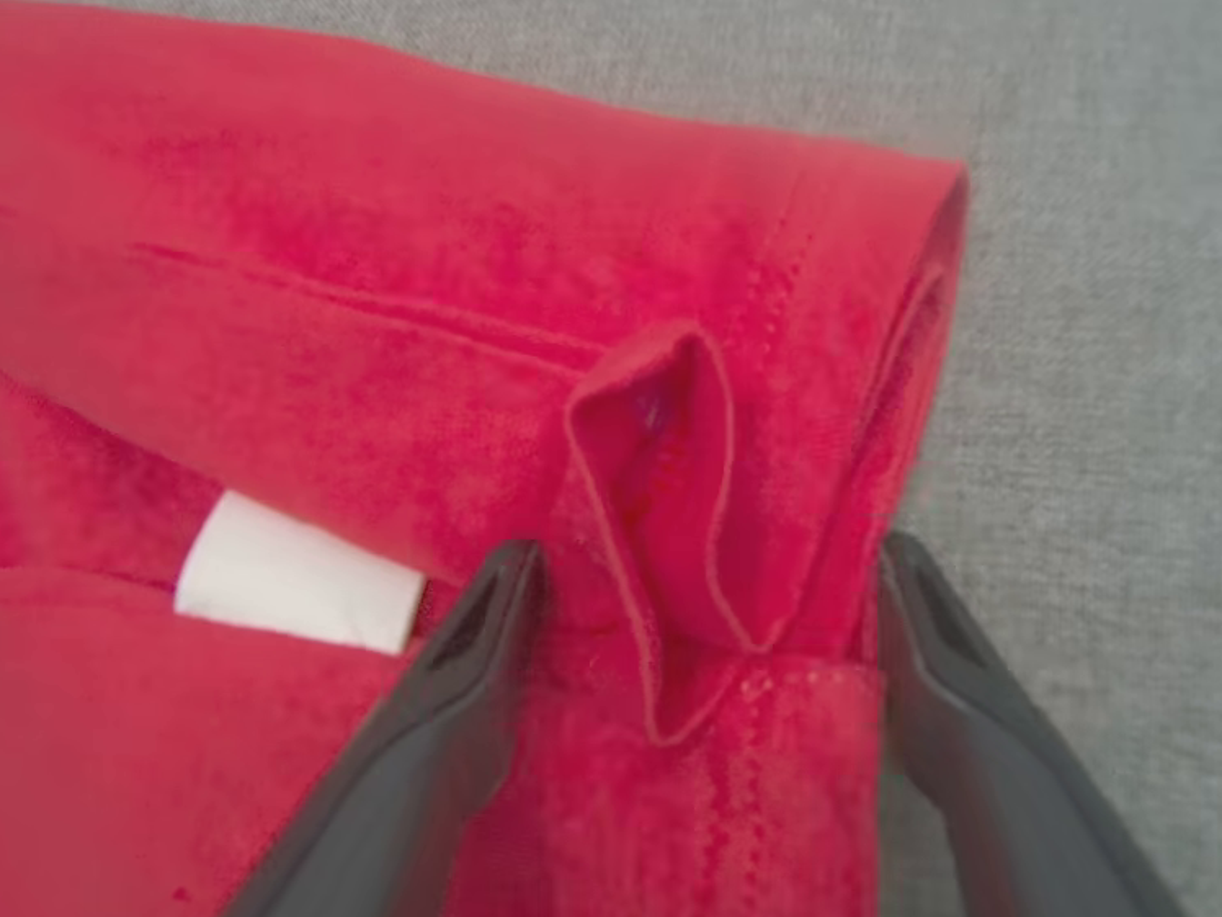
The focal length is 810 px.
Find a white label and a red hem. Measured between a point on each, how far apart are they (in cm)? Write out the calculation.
White label: at (301, 592), depth ≈ 9.7 cm
Red hem: at (664, 487), depth ≈ 9.2 cm
Difference across the image ≈ 4.6 cm
Depth difference = 9.7 − 9.2 = 0.5 cm
Total distance = √(difference across the image² + depth difference²) = √(4.6² + 0.5²) = 4.6 cm
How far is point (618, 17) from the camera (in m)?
0.12
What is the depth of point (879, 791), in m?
0.09
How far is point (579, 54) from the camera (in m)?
0.12
